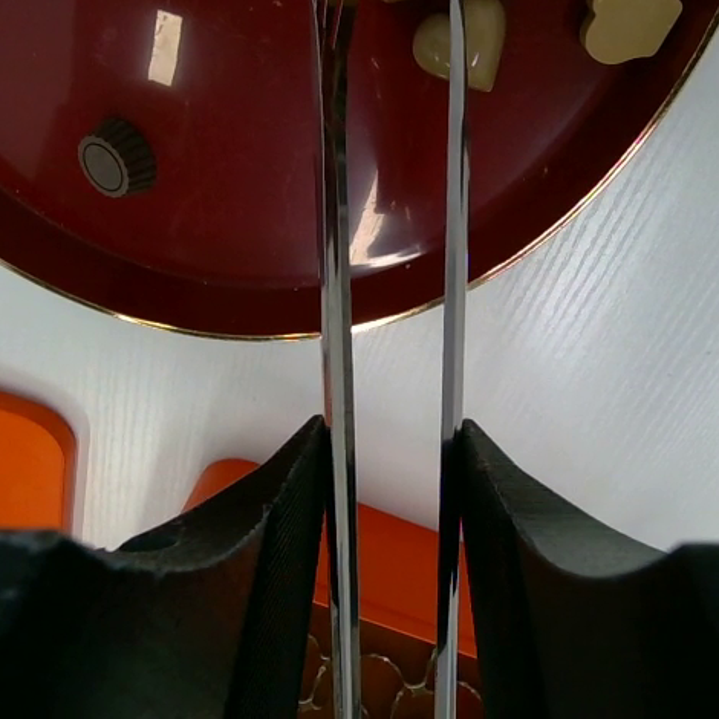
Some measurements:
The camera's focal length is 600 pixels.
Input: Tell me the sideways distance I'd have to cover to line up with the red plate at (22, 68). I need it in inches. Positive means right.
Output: -5.0
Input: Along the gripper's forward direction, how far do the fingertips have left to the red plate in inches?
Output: 4.7
